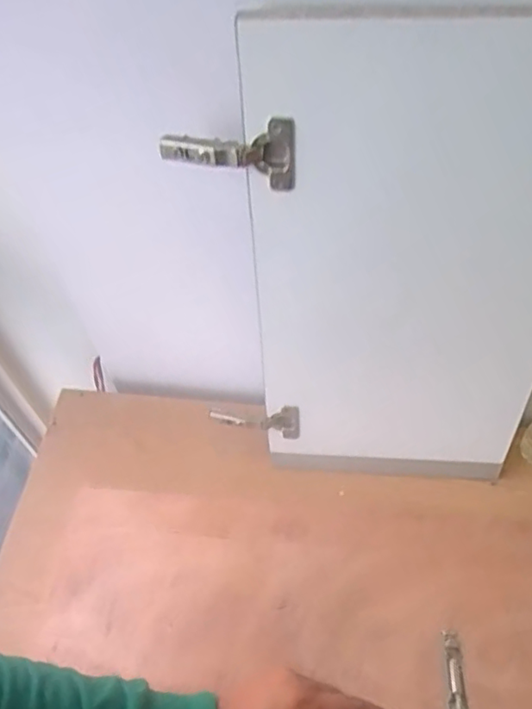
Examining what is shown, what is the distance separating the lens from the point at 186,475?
859mm

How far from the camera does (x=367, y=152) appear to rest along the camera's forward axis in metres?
0.59

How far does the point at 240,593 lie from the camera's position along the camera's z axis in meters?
0.76

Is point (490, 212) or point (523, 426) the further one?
point (523, 426)

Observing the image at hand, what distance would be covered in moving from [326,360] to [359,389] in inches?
2.44

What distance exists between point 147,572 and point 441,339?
48.7 centimetres

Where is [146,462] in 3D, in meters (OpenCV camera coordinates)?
(-0.174, 0.162, 0.872)

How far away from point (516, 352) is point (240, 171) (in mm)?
388

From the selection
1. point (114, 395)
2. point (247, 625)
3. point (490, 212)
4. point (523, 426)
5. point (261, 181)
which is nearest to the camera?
point (261, 181)

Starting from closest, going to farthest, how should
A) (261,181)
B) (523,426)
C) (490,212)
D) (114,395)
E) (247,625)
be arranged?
(261,181) < (490,212) < (247,625) < (523,426) < (114,395)

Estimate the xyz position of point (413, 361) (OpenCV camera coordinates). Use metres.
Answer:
(0.184, 0.014, 0.757)

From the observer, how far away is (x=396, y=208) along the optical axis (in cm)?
64.0

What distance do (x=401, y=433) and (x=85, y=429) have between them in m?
0.48

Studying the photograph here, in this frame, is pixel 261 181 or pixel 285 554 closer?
pixel 261 181

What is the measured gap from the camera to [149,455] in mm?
877

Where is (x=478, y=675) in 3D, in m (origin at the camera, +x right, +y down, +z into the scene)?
(0.258, 0.389, 0.666)

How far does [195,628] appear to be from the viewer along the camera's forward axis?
741mm

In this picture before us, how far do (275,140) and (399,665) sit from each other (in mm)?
596

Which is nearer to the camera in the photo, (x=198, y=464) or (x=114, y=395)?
(x=198, y=464)

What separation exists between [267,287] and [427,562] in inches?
16.24

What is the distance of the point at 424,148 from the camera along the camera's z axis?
0.60 metres

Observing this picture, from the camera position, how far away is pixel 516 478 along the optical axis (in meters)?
0.81

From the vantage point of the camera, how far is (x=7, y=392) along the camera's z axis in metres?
1.07
